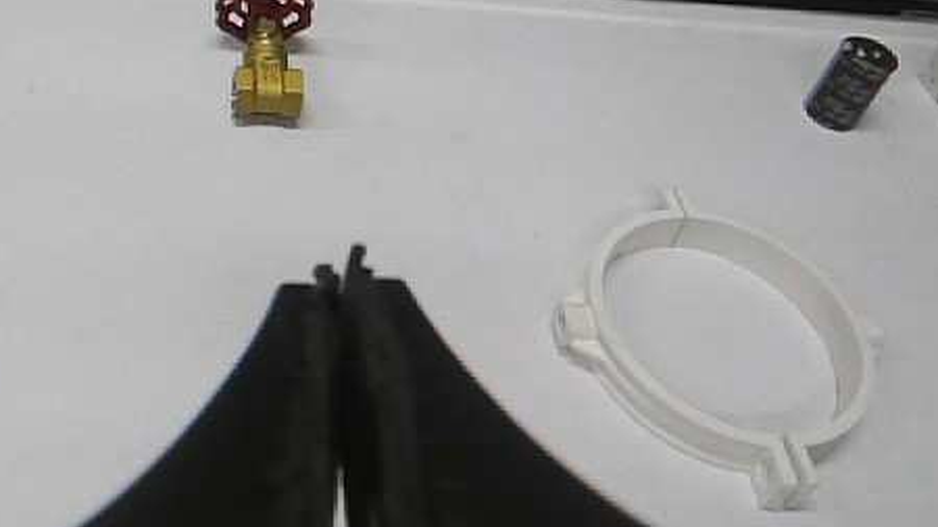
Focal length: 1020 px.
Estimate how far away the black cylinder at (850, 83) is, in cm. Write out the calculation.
True size: about 5.4 cm
Edge pixels: (823, 126), (877, 42)
Size in the image = sqrt((877 - 823)^2 + (126 - 42)^2) = 100 px
Depth = focal length * true size / size in the image = 1020 * 5.4 / 100 = 55.1 cm
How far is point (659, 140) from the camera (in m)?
0.551
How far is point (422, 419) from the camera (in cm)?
8.8
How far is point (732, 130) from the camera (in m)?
0.568
